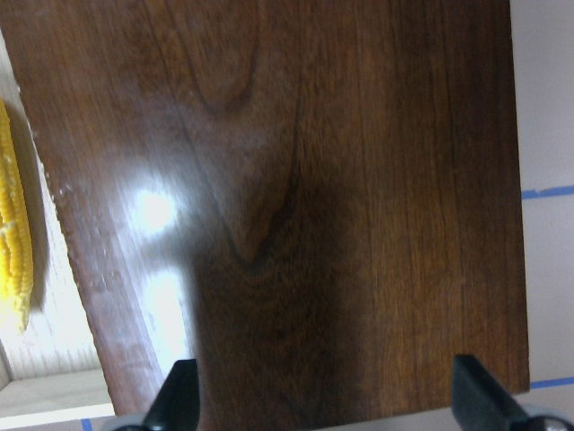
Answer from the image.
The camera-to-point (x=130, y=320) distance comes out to 24 cm.
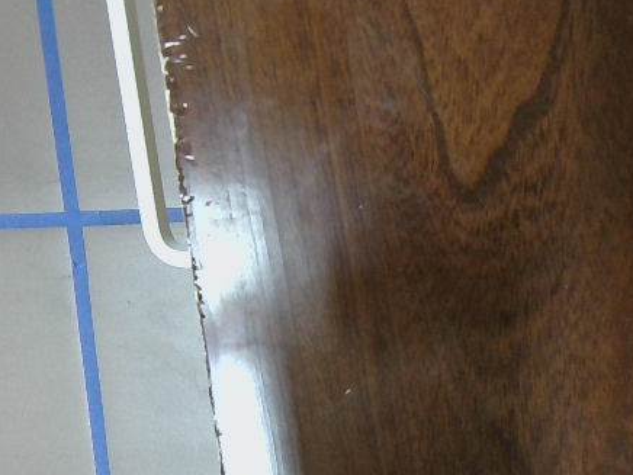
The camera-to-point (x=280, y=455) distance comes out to 25 cm.
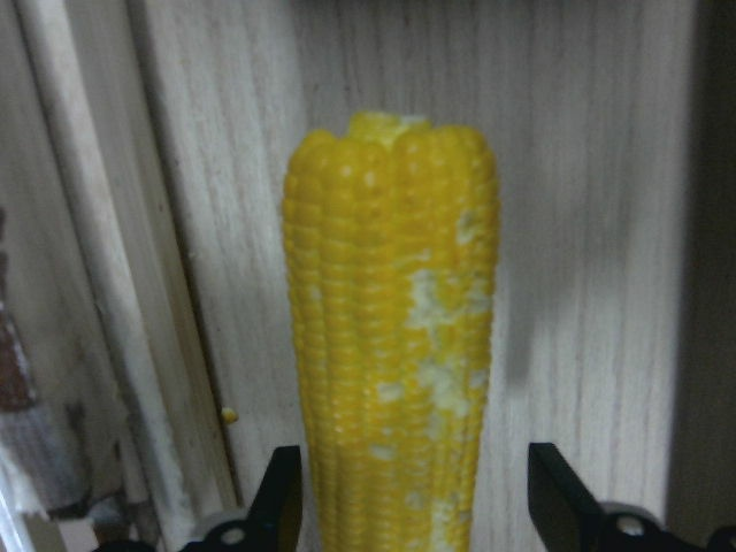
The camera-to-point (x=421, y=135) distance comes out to 11 cm.
